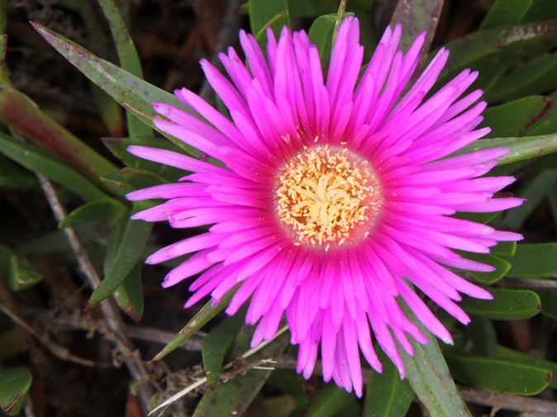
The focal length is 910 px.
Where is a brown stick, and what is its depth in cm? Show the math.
Position in the image: (104, 305)
Endpoints: (40, 174), (150, 399)
Apparent span = sqrt((150 - 40)**2 + (399 - 174)**2) = 250 px
Physical span ~ 6.8 cm
Distance from the camera = focal length * physical span / apparent span = 910 * 6.8 / 250 = 24.8 cm
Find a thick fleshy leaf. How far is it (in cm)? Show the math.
Position in the image: (116, 82)
Endpoints: (31, 23), (198, 152)
Apparent span = sqrt((198 - 31)**2 + (152 - 23)**2) = 211 px
Physical span ~ 4.8 cm
Distance from the camera = focal length * physical span / apparent span = 910 * 4.8 / 211 = 20.7 cm
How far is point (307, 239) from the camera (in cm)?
23.7
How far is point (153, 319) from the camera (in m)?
0.29
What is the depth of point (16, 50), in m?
0.29
